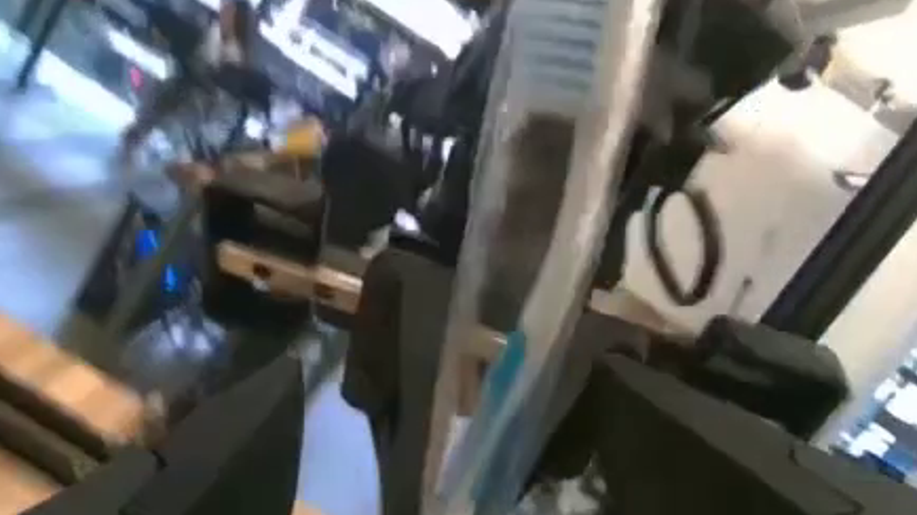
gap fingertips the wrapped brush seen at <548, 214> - 0.030 meters
